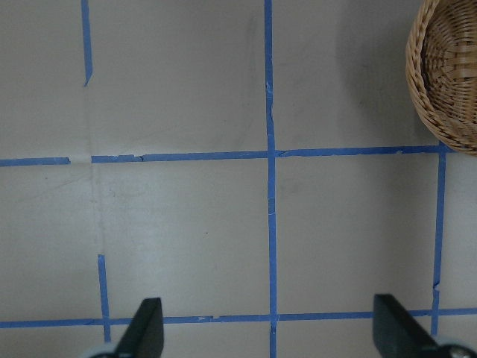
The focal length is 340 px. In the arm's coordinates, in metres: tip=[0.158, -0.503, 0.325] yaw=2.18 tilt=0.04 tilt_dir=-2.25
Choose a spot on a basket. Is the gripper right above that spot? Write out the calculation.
Basket: pixel (441, 50)
Spot straight below the gripper: (252, 207)
Offset right in the picture ≈ 0.249 m
Offset up in the picture ≈ 0.204 m
Picture right, in the arm's axes = (cos(yaw), sin(yaw)) = (cos(2.18), sin(2.18)) = (-0.572, 0.820)
Picture up, in the arm's axes = (-sin(yaw), cos(yaw)) = (-0.820, -0.572)
Move = offset right · picture right + offset up · picture up = 0.249 · (-0.572, 0.820) + 0.204 · (-0.820, -0.572) = (-0.310, 0.087) m
Target = tip + move = (0.158, -0.503) + (-0.310, 0.087) = (-0.152, -0.416) m
Length of the move = √((-0.310)² + 0.087²) = 0.322 m
Lined up (within 0.02 m)? 0.322 ≥ 0.02, so no
